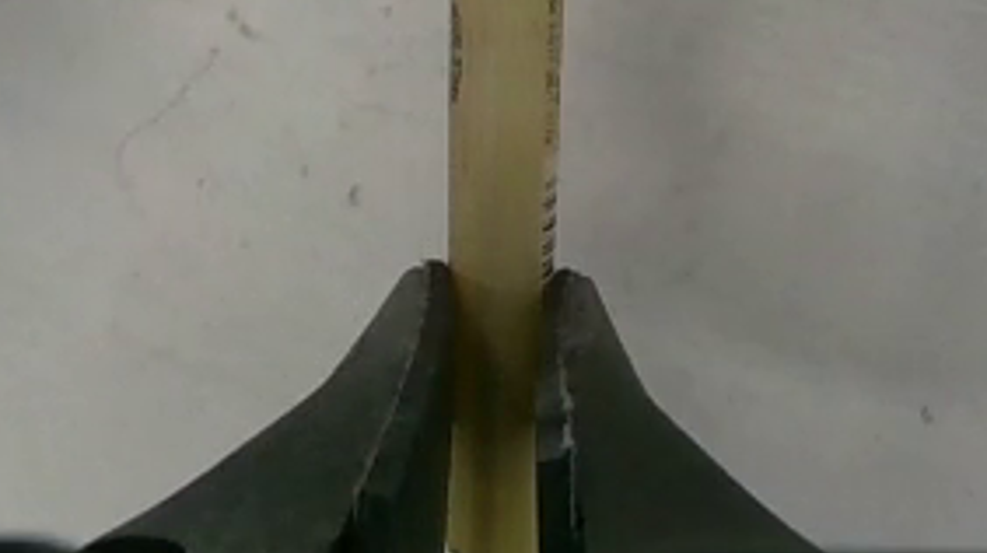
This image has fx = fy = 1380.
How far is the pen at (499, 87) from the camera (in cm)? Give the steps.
Real size ≈ 1.1 cm
Edges: (448, 87), (557, 87)
Apparent size = 557 − 448 = 109 px
Depth = focal length × real size / apparent size = 1380 × 1.1 / 109 = 13.9 cm
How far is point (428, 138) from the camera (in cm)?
21.8
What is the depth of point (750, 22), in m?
0.196
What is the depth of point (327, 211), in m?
0.227
